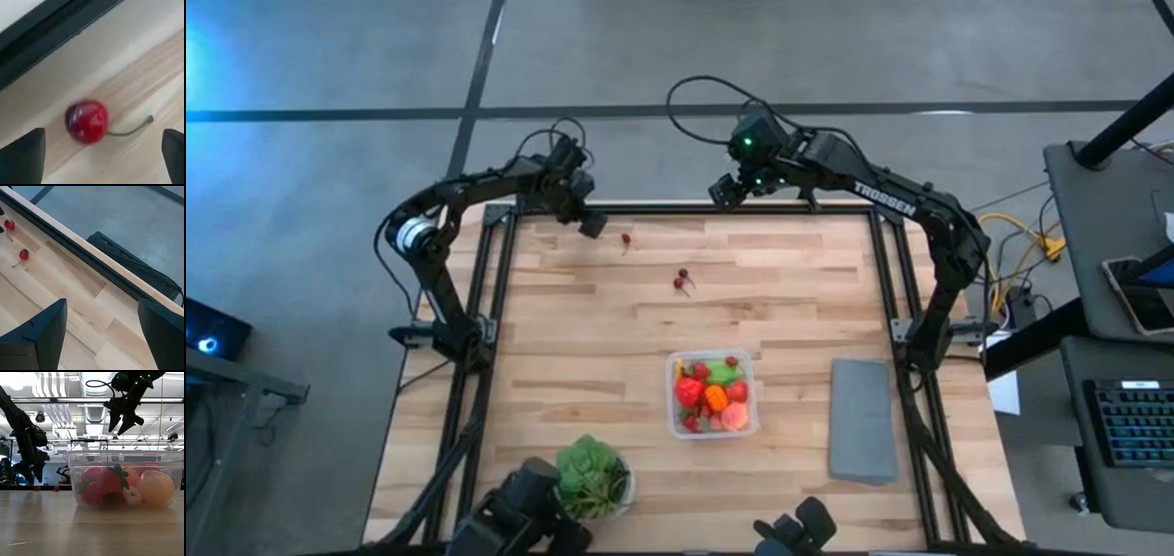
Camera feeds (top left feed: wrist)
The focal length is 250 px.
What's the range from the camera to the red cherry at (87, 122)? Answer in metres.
0.126 m

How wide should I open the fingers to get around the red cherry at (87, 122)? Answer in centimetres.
2.3 cm

